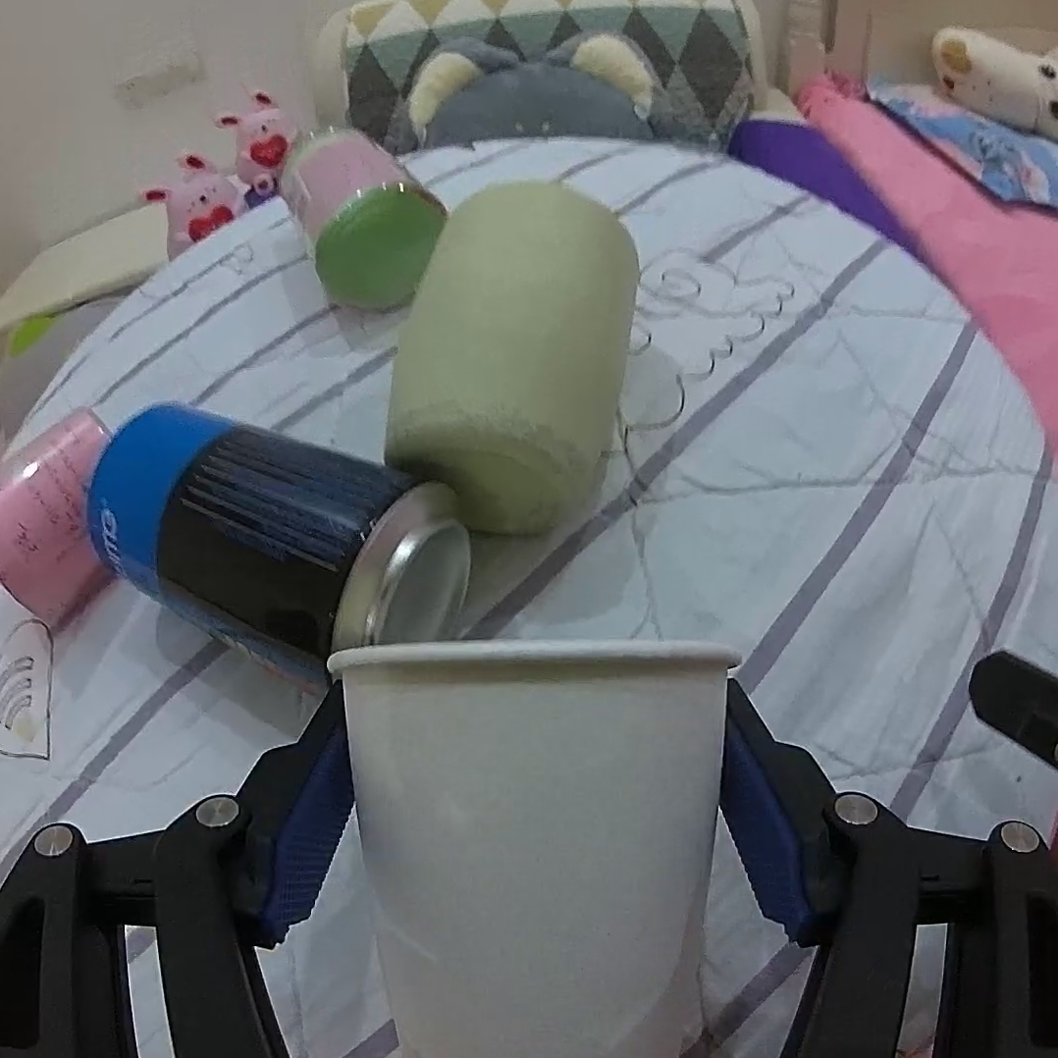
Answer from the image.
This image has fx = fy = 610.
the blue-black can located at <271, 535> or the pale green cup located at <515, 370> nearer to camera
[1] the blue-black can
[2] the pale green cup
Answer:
[1] the blue-black can
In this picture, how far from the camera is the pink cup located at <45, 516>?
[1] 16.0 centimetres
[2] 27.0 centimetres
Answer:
[1] 16.0 centimetres
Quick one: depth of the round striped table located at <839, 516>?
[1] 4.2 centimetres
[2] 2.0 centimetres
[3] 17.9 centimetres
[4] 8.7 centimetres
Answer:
[3] 17.9 centimetres
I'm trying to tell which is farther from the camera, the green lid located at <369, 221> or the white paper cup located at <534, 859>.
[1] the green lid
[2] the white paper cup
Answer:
[1] the green lid
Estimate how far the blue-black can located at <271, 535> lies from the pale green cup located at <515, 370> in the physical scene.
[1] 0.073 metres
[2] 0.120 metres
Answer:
[1] 0.073 metres
